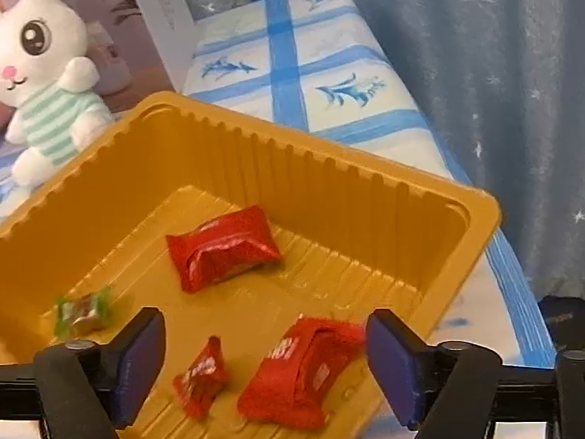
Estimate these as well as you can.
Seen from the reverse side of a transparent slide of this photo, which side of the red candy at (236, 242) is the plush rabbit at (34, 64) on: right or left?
Right.
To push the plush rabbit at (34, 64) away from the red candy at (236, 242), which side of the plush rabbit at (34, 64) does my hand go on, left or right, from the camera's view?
Right.
